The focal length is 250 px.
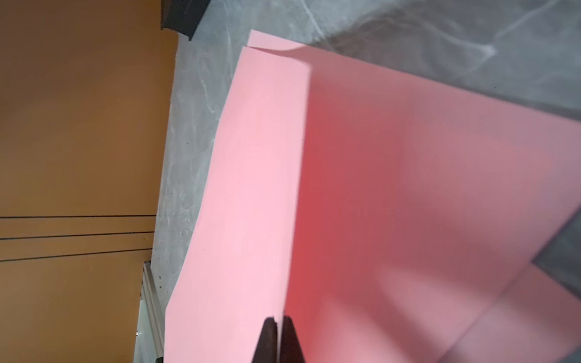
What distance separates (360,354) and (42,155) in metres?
0.52

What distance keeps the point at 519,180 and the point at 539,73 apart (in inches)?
1.10

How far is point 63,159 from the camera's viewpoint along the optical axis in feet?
1.31

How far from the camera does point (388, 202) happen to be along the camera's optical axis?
0.10 metres

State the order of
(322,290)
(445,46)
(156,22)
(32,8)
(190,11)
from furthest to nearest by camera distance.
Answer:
(156,22)
(32,8)
(190,11)
(322,290)
(445,46)

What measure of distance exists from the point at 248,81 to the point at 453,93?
0.502 ft

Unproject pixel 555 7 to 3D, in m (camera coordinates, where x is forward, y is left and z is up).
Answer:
(0.073, -0.071, 0.043)

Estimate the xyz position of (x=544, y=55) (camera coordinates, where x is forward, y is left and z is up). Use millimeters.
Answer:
(73, -69, 32)

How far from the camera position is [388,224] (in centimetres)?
10.4

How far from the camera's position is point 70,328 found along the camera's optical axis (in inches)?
18.83

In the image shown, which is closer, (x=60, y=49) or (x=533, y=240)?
(x=533, y=240)

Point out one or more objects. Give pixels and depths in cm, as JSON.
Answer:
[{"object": "top pink sheet", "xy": [237, 200], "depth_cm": 20.2}]

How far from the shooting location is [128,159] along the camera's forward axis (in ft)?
1.49

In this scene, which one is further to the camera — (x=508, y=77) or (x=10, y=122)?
(x=10, y=122)

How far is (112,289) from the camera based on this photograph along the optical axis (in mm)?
503

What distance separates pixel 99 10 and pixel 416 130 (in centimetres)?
49.5

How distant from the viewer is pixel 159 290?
1.347ft

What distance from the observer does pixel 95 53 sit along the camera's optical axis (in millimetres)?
388
